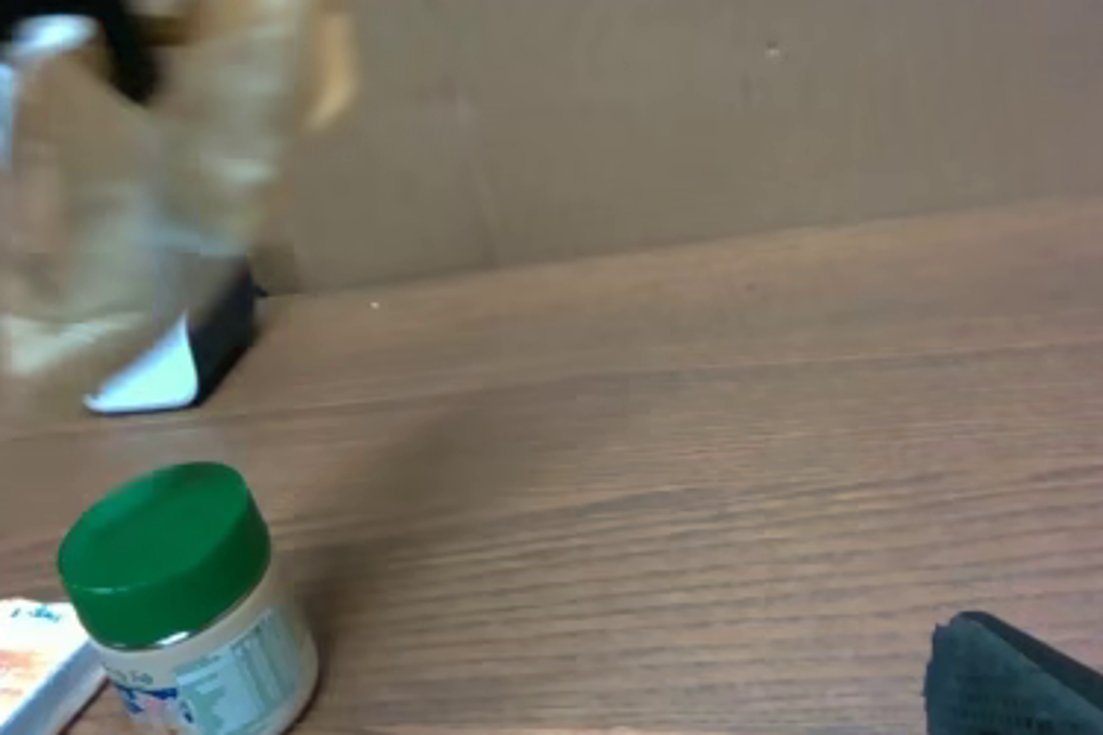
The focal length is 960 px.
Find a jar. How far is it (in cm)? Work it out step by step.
Location: (192, 618)
Edge pixels: (104, 661), (280, 573)
Span in the image = √((280 - 104)² + (661 - 573)²) = 197 px
Physical span ≈ 6.0 cm
Distance from the camera = focal length × physical span / span in the image = 960 × 6.0 / 197 = 29.2 cm
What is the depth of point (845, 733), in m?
0.283
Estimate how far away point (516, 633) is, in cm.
35.0
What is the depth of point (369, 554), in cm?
41.1
